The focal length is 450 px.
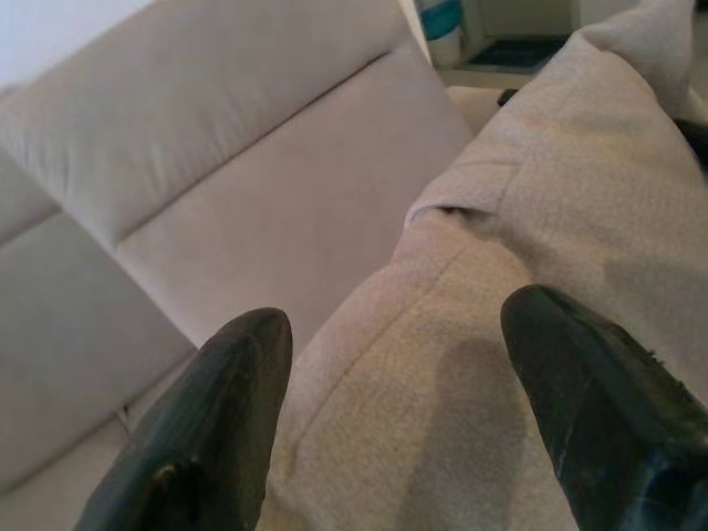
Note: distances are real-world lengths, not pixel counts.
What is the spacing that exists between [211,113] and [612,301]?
0.559 meters

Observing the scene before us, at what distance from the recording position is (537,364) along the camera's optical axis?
8.9 cm

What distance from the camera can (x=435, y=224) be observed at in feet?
0.508

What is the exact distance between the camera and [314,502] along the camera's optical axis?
0.102 metres

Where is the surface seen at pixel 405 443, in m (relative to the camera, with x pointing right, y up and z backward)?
(0.011, -0.040, -0.103)

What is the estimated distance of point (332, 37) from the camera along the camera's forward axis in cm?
61.6

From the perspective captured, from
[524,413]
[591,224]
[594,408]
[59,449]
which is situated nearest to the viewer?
[594,408]

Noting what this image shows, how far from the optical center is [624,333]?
0.248ft

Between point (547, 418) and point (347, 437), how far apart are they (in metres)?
0.045

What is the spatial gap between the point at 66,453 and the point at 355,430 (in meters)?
1.012

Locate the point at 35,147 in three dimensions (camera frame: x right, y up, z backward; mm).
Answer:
(-365, 137, -510)

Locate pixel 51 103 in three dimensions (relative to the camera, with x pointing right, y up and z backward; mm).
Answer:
(-348, 187, -511)

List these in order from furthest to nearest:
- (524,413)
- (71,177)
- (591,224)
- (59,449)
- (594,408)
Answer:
1. (59,449)
2. (71,177)
3. (591,224)
4. (524,413)
5. (594,408)

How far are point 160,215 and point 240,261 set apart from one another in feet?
0.386

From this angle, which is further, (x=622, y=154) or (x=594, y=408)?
(x=622, y=154)

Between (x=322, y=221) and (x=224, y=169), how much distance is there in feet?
0.498

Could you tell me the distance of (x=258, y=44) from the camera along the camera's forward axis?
576 millimetres

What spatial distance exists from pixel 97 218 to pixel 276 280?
236 mm

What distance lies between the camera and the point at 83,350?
854 mm

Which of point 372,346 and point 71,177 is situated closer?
point 372,346

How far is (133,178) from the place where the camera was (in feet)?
1.827

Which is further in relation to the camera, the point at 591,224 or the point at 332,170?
the point at 332,170

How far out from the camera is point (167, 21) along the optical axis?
0.536m
